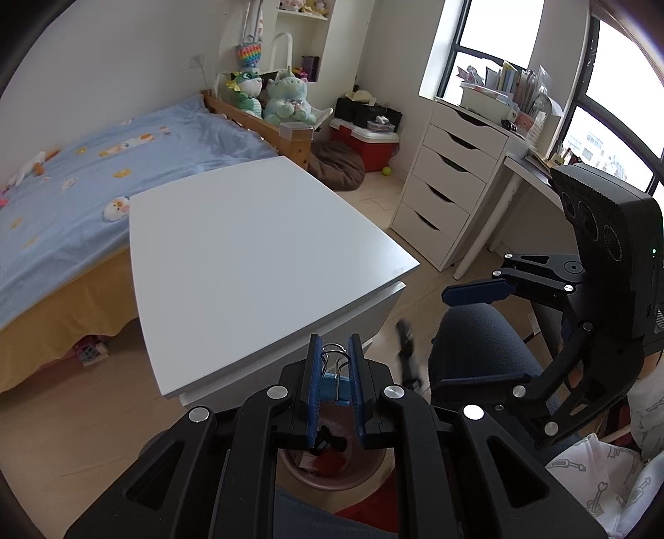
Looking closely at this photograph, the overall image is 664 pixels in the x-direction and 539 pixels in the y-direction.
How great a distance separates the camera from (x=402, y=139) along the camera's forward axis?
5.108 ft

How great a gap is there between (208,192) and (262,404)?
1.335 ft

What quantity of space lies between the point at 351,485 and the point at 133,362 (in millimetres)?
704

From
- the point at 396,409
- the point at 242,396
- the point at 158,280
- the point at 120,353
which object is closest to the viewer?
the point at 396,409

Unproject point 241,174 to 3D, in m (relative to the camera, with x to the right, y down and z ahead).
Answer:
(-0.178, -0.202, 0.431)

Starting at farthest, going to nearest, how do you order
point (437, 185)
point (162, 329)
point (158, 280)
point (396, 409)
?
point (437, 185)
point (158, 280)
point (162, 329)
point (396, 409)

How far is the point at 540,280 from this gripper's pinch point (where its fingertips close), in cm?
14.7

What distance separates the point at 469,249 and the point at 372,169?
96.9 cm

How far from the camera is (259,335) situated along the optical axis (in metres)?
0.231

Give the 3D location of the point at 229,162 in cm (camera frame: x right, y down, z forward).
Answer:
(-24.7, -27.7, 51.4)

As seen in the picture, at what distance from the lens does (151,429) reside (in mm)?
476

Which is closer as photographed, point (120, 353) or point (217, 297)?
point (217, 297)

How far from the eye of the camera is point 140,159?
0.609 metres

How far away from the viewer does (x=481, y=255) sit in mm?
1282

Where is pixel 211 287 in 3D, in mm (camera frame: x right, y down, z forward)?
(-135, 7, 255)

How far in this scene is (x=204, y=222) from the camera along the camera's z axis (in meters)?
0.324

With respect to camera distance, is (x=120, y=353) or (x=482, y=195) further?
(x=482, y=195)

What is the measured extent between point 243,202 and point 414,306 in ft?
2.480

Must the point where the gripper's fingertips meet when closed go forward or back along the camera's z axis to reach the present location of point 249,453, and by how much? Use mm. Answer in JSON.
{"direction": "back", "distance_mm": 78}

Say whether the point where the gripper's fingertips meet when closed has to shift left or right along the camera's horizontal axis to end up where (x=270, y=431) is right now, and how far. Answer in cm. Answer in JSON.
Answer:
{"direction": "left", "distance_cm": 1.9}

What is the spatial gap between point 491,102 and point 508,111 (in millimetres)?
74

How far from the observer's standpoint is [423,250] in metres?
1.140

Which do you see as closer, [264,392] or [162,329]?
[264,392]

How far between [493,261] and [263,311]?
1.418m

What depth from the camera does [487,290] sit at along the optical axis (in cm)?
16.8

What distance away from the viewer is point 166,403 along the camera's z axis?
0.542 meters

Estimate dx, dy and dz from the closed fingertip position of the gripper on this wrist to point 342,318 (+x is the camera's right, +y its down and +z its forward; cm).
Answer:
(0.9, 1.1, 18.2)
